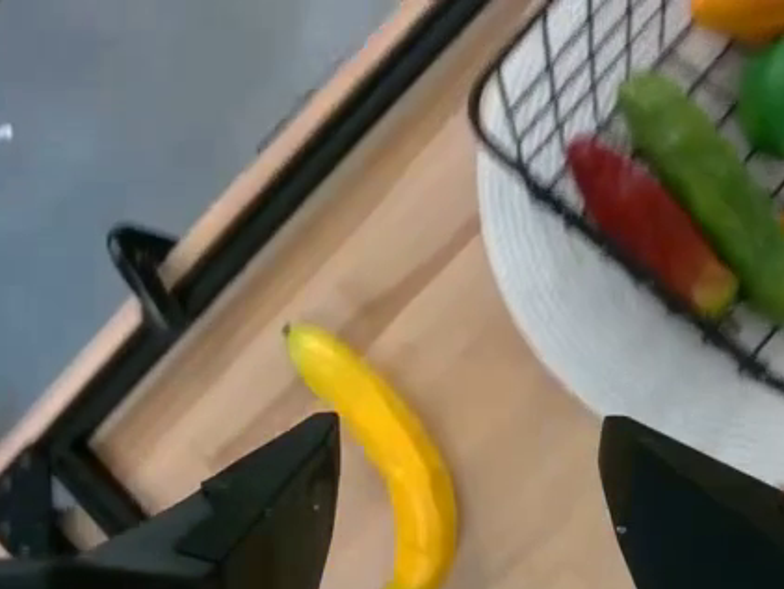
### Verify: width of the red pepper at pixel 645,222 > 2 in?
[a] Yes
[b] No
b

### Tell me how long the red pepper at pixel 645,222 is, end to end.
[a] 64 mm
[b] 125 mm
b

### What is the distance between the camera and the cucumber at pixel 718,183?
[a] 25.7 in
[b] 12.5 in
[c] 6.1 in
b

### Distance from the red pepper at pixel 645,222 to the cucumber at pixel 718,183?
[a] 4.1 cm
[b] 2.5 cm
a

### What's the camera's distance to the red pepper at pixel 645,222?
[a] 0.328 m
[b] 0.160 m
a

